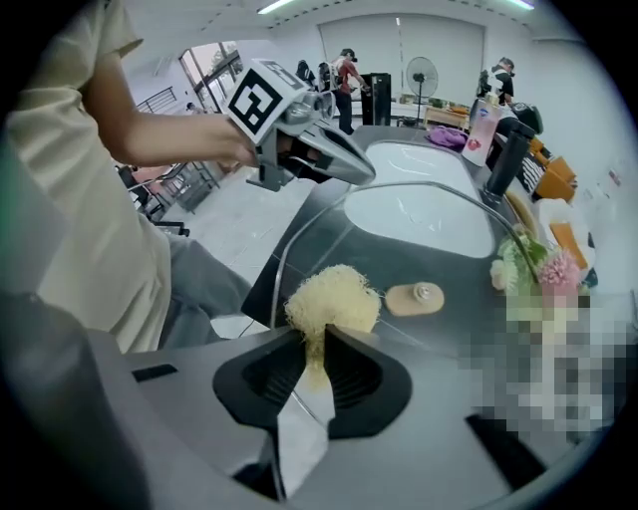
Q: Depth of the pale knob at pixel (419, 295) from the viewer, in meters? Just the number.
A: 0.151
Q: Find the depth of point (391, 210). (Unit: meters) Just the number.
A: 0.255
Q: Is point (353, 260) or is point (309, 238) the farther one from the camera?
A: point (309, 238)
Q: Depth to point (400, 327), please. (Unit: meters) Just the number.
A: 0.151
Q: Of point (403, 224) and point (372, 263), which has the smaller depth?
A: point (372, 263)
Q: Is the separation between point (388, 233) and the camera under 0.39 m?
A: Yes.
